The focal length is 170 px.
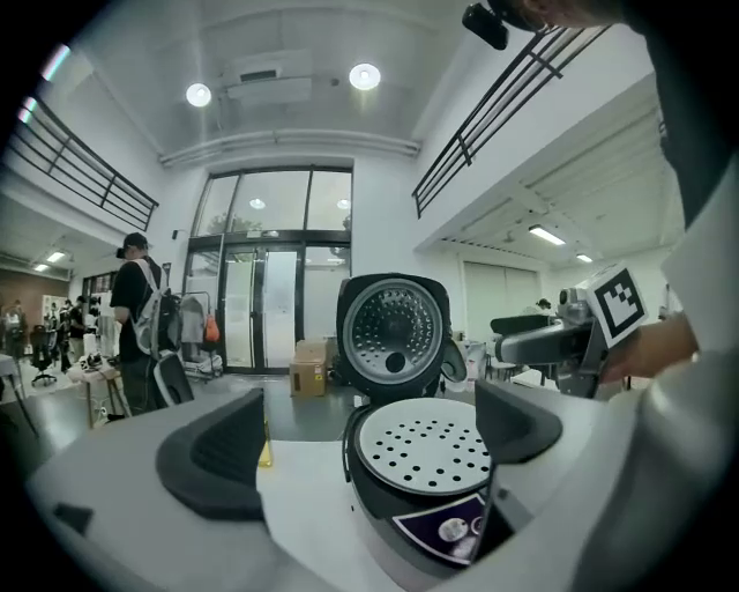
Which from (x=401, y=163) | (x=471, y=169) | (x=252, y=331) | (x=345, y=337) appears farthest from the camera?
(x=401, y=163)

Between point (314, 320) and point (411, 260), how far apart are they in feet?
7.137

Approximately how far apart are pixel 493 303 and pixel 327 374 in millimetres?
3963

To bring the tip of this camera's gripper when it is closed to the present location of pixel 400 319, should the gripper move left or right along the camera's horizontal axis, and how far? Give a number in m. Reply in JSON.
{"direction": "right", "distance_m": 0.053}

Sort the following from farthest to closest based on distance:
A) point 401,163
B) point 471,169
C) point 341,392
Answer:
point 401,163 > point 341,392 > point 471,169

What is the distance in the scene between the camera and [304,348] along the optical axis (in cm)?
263.8

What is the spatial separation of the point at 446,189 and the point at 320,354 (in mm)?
3161

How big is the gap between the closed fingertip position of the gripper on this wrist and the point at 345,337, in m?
0.241

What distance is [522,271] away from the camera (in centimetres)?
402.7

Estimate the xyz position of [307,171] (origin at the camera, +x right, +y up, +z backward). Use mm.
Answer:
(-1482, 2885, -3301)

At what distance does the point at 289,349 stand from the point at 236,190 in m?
3.712

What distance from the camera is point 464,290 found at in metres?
3.493

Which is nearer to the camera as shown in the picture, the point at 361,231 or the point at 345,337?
the point at 345,337

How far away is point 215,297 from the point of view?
8.812 feet

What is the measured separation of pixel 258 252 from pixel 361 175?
8.791 ft

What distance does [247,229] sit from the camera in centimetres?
296.5

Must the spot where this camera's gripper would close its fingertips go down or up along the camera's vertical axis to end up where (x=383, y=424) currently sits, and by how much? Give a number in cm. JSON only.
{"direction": "down", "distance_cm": 18.9}

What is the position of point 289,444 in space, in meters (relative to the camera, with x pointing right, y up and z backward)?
(-0.248, -0.433, -0.396)

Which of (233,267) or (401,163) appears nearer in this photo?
(233,267)

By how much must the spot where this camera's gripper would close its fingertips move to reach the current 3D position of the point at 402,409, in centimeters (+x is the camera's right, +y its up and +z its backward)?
(5.3, -17.8, -21.5)

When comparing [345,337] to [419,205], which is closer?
[345,337]

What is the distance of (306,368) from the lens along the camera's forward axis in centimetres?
220.0

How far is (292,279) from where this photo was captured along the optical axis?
10.183 ft

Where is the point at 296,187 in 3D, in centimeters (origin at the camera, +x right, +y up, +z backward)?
(-166.7, 240.5, -322.3)

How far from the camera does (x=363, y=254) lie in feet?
10.417

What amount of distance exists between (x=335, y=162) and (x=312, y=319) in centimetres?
345.8

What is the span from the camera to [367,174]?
3.294 meters
